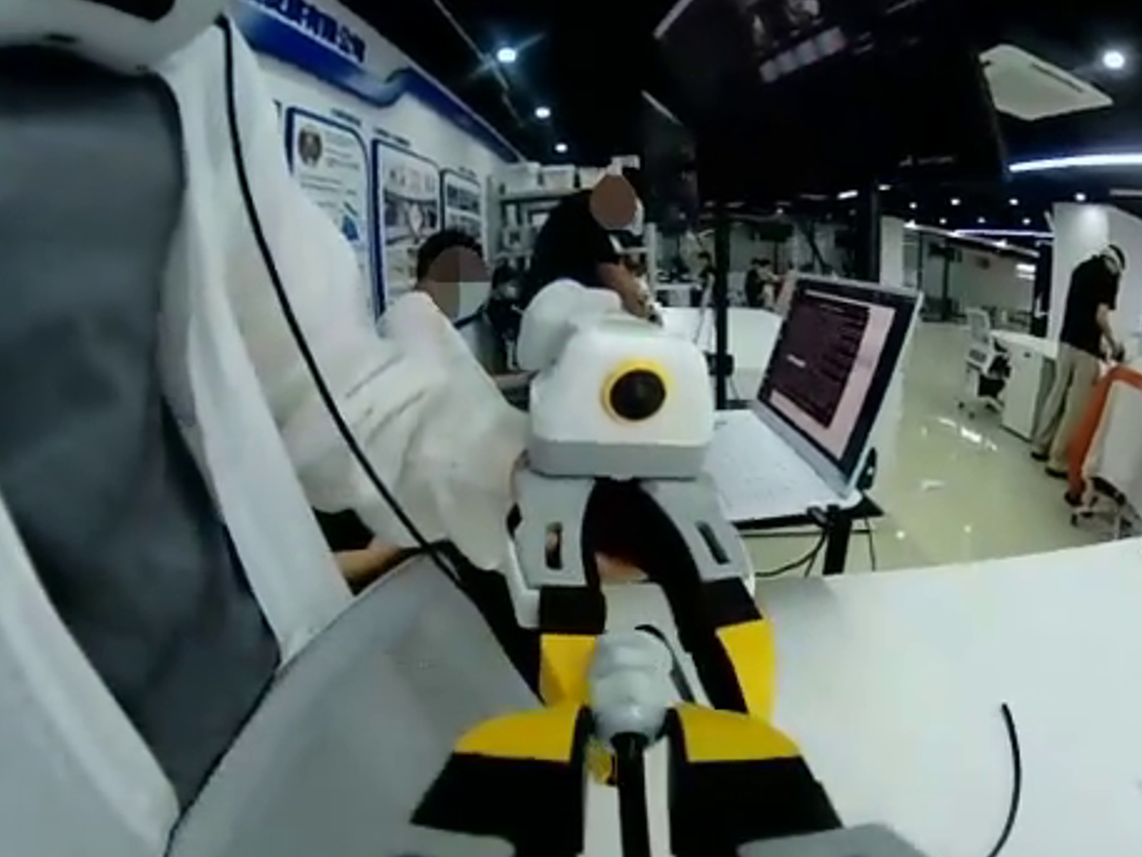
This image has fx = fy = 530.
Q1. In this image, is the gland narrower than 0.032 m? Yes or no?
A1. Yes.

